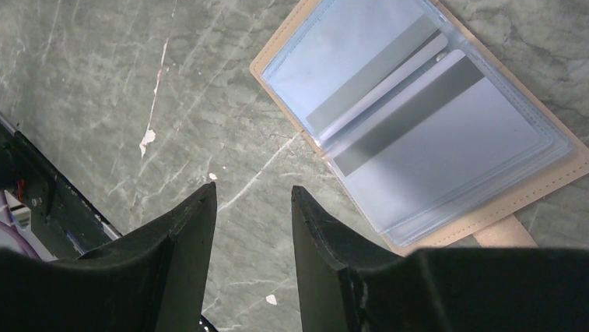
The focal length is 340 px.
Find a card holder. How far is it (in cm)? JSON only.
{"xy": [432, 135], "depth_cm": 16.8}
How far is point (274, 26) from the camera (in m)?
0.221
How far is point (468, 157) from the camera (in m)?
0.162
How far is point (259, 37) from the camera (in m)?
0.228
